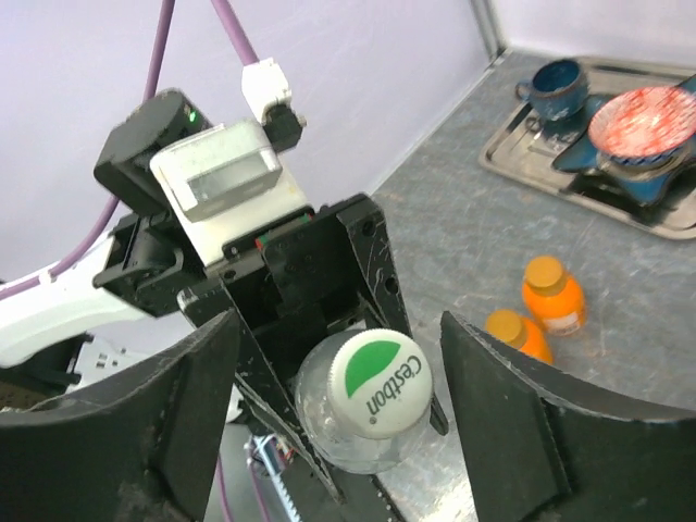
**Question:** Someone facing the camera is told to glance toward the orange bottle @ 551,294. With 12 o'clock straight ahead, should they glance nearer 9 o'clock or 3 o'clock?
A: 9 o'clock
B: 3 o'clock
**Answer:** A

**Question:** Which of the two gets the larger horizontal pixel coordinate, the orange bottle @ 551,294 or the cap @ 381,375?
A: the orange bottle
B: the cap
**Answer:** A

